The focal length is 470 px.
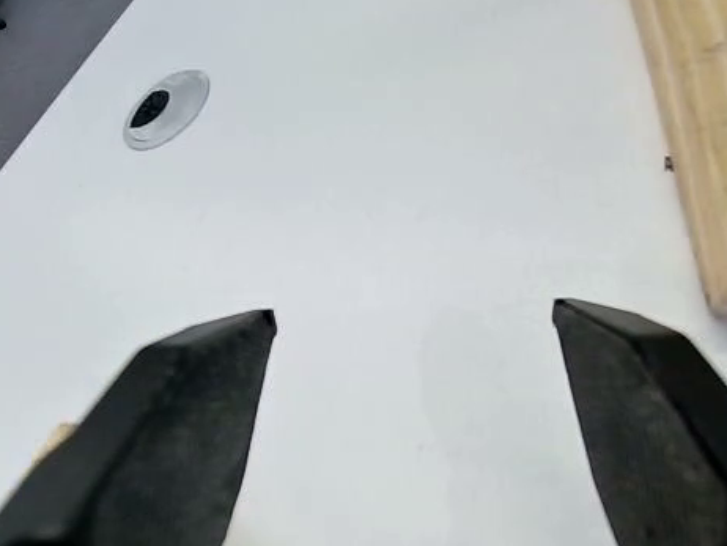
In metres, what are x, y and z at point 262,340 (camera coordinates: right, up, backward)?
(-0.020, -0.014, -0.095)

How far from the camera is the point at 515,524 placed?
4.99 inches

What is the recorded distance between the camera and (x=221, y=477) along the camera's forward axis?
75 millimetres

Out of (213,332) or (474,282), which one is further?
(474,282)

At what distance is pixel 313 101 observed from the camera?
0.261 metres

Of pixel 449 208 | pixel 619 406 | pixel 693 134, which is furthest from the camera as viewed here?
pixel 449 208

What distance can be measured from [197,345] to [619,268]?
0.132 meters

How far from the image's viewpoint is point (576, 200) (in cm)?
16.6

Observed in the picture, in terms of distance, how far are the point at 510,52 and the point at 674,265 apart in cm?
12.6

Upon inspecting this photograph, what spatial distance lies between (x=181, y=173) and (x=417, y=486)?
0.725 ft

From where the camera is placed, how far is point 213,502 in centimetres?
7.2

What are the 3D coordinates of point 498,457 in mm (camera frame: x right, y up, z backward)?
(40, -55, -137)

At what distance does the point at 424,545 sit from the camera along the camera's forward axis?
0.436ft

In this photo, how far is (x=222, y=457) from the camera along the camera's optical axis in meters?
0.075

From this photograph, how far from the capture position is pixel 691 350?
64 mm

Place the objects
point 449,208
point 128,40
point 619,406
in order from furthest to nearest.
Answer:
1. point 128,40
2. point 449,208
3. point 619,406

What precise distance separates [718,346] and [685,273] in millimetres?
24

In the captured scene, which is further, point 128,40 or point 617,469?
point 128,40

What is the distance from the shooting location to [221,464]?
7.4 centimetres

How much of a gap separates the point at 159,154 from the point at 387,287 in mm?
193

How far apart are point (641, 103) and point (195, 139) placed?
23.4cm

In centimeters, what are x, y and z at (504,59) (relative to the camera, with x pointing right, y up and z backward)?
(6.3, 9.6, -21.6)

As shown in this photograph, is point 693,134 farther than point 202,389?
Yes
